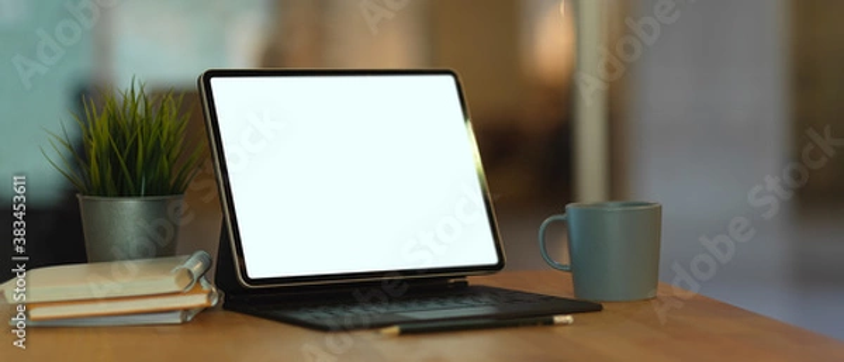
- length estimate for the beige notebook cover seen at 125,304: 0.2m
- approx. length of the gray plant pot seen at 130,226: 0.1m
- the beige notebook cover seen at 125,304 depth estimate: 1.5m
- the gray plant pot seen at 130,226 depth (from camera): 1.6m
